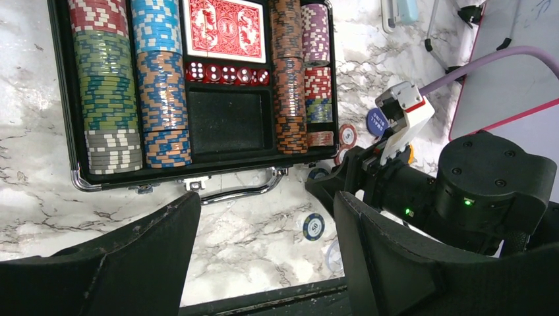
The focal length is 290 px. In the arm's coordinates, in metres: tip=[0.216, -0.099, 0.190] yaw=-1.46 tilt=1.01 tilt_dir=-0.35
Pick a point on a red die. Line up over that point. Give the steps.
Red die: pixel (194, 67)
Where the gripper would land: (183, 179)
Error right in the picture ~ 0.013 m
Error up in the picture ~ 0.108 m
Picture right, in the arm's axes = (cos(yaw), sin(yaw)) = (cos(-1.46), sin(-1.46)) = (0.111, -0.994)
Picture up, in the arm's axes = (-sin(yaw), cos(yaw)) = (0.994, 0.111)
Move = error right * picture right + error up * picture up = 0.013 * (0.111, -0.994) + 0.108 * (0.994, 0.111) = (0.109, -0.001) m
New position = tip + move = (0.216, -0.099) + (0.109, -0.001) = (0.325, -0.100) m
Distance to move = sqrt(0.109**2 + (-0.001)**2) = 0.109 m
Lined up to begin with (within 0.02 m)? 0.109 >= 0.02, so no
